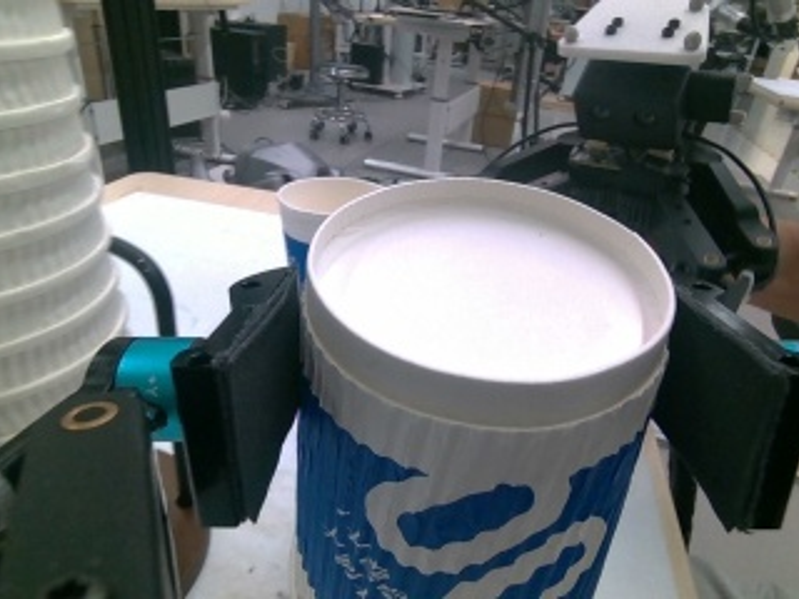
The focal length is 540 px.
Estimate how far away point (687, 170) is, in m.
0.22
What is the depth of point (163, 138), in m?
1.33
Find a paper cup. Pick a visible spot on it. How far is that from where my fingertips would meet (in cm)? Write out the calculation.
Where the fingertips would meet: at (465, 335), depth ≈ 11.4 cm
Paper cup: at (488, 310), depth ≈ 8.3 cm
Forward = object depth - fingertip depth = 8.3 - 11.4 = -3.1 cm
Right of the fingertips ≈ 0.1 cm
Down from the fingertips ≈ -0.6 cm
Straight-line distance = √(forward² + right² + down²) = √((-3.1)² + 0.1² + (-0.6)²) = 3.2 cm
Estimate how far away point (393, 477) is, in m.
0.07
